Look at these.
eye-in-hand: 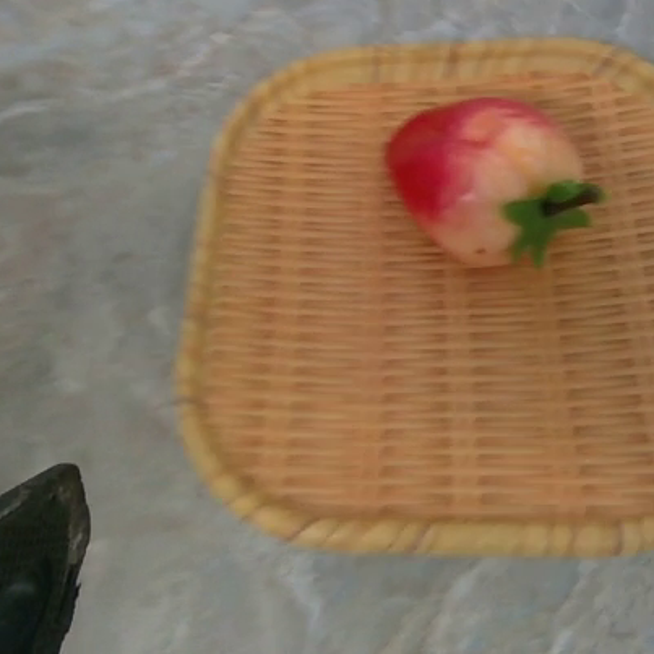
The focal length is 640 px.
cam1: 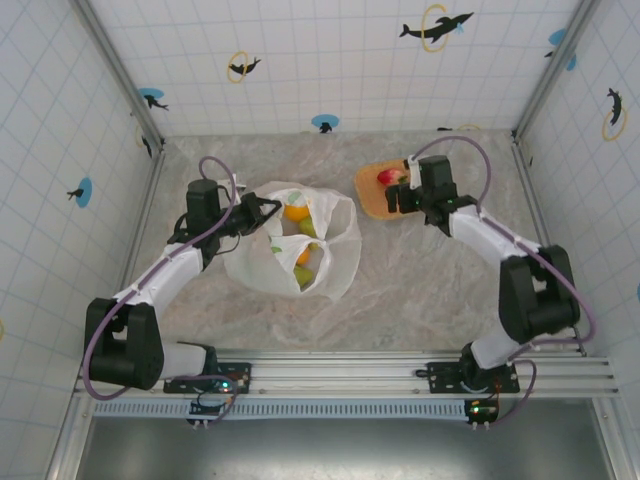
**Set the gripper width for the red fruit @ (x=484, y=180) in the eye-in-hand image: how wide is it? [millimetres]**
~58 mm

